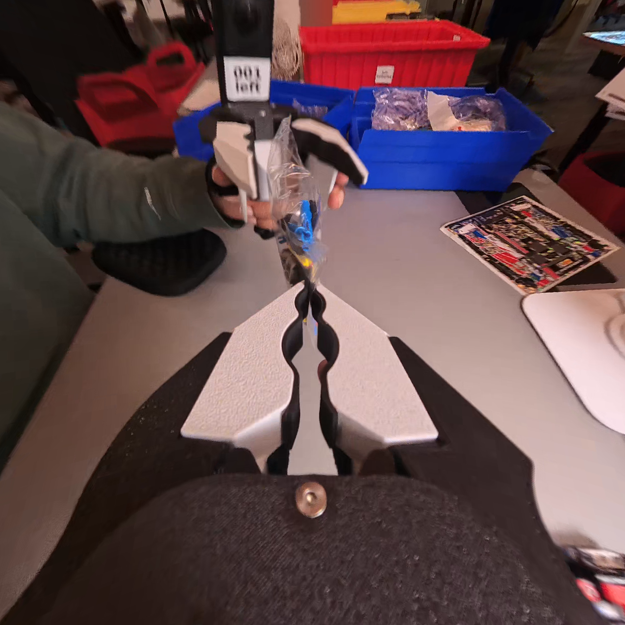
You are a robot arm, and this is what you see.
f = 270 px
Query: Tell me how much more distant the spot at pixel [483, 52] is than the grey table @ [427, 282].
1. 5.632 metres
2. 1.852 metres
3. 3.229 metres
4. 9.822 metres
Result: 3. 3.229 metres
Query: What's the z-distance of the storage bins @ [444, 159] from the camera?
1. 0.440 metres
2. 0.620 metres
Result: 1. 0.440 metres
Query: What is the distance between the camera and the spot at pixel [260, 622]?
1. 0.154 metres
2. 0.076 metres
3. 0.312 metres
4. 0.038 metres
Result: 4. 0.038 metres
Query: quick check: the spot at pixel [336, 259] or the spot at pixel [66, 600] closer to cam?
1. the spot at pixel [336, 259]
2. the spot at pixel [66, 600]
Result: 2. the spot at pixel [66, 600]
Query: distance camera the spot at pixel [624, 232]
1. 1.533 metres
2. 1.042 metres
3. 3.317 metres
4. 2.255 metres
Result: 1. 1.533 metres
